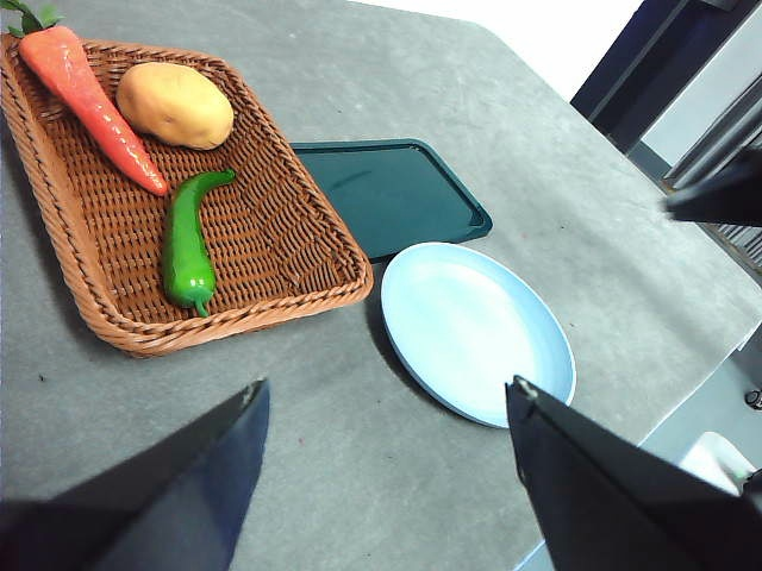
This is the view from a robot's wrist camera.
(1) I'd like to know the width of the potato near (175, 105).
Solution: About 6 centimetres.
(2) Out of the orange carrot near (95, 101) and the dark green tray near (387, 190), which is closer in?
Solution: The orange carrot.
